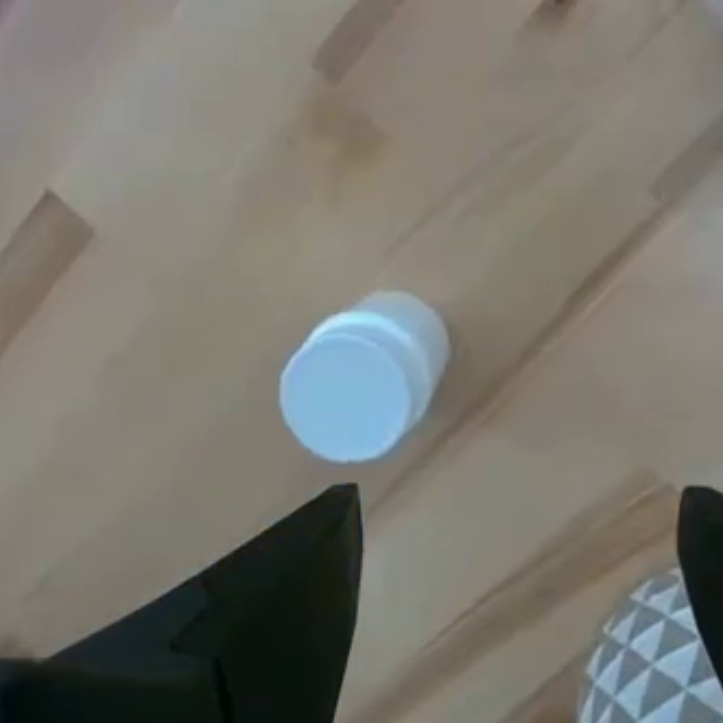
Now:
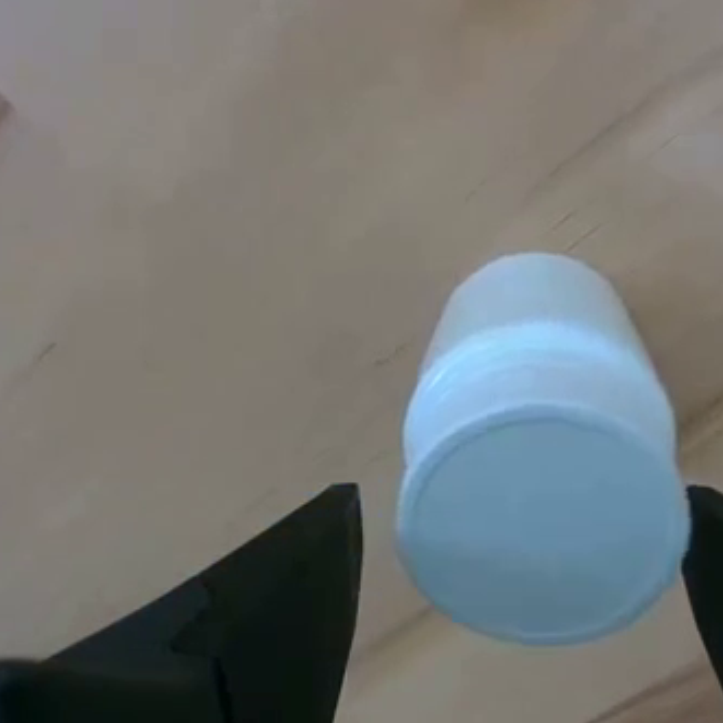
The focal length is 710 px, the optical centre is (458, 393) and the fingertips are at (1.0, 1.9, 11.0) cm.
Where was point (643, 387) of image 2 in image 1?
[421, 352]
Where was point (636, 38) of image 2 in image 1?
[430, 166]
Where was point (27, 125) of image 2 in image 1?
[104, 240]
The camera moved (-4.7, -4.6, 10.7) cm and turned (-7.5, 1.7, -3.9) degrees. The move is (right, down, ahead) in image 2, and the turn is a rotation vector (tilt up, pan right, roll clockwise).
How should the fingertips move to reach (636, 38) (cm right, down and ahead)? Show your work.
Same point in image 1: (430, 166)
Lens distortion: small
With the camera's turn undone = (430, 166) rotated by (7.5, -1.7, 3.9) degrees = (426, 56)
Shift in x = 426 - 636 = -210 px
Pixels from centre = 426 - 458 = -32 px
Depth = (focal length · move right - pixels from centre · move ahead) / shift = (710 · (-4.7) - (-32) · 10.7) / (-210) = (-3337 - (-342.4)) / (-210) = -2994.6 / (-210) = 14.3 cm
Right of the camera = (x - centre x) · depth / focal length = (636 - 458) · 14.3 / 710 = 3.6 cm
Down from the camera = (y - centre y) · depth / focal length = (38 - 393) · 14.3 / 710 = -7.2 cm
From the fingertips = (right, down, depth) - fingertips = (3.6, -7.2, 14.3) - (1.0, 1.9, 11.0) = (2.6, -9.1, 3.3) cm
Between the fingers? no
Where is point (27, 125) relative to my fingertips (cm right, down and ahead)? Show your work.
Same point in image 1: (104, 240)
Lens distortion: small
With the camera's turn undone = (104, 240) rotated by (7.5, -1.7, 3.9) degrees = (77, 110)
Shift in x = 77 - 27 = 50 px
Pixels from centre = 77 - 458 = -381 px
Depth = (focal length · move right - pixels from centre · move ahead) / shift = (710 · (-4.7) - (-381) · 10.7) / 50 = (-3337 - (-4076.7)) / 50 = 739.7 / 50 = 14.8 cm
Right of the camera ≈ -9.1 cm
Down from the camera ≈ -5.7 cm
From the fingertips = (right, down, depth) - fingertips = (-9.1, -5.7, 14.8) - (1.0, 1.9, 11.0) = (-10.1, -7.6, 3.8) cm
Between the fingers? no
